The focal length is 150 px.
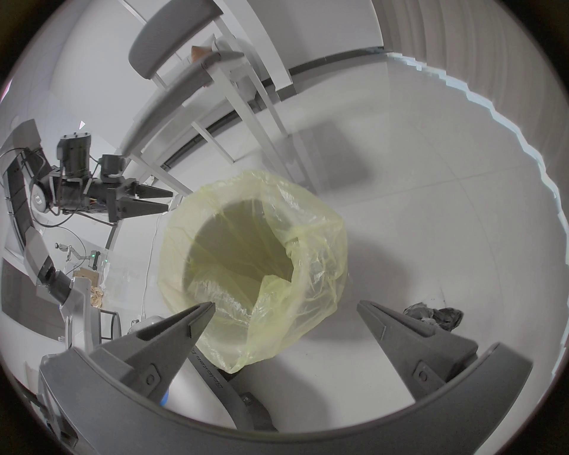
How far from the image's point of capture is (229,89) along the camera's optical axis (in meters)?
0.23

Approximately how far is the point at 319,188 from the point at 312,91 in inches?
36.30

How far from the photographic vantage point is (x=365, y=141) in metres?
0.48

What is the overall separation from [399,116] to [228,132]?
117.1 cm

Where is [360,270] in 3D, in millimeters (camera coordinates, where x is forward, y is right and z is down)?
(335, 183, 100)

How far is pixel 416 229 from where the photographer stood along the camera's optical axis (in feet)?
1.01

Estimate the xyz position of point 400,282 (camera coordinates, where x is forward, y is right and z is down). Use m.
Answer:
(0.284, 0.263, 0.123)

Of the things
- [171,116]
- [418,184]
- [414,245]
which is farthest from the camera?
[418,184]

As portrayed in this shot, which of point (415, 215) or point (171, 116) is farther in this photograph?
point (415, 215)

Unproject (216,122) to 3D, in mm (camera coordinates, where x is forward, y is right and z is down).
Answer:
(1171, -616, -965)

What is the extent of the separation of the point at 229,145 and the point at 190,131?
506 mm

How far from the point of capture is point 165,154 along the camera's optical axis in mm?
1191

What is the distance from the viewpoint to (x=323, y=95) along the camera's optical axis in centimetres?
77.0

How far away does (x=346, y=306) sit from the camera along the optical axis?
31.6cm

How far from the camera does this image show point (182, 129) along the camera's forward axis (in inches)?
11.09

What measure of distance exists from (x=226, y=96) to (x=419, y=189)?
0.53 meters

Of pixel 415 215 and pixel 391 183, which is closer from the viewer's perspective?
pixel 415 215

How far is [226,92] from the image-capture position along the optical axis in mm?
231

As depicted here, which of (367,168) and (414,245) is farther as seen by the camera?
(367,168)

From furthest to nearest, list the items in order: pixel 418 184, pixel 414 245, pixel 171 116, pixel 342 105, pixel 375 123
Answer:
pixel 342 105
pixel 375 123
pixel 418 184
pixel 414 245
pixel 171 116

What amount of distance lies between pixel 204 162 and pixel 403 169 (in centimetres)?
120.2

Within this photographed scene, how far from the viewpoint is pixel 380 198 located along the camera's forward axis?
381 mm

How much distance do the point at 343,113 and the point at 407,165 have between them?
0.43 metres
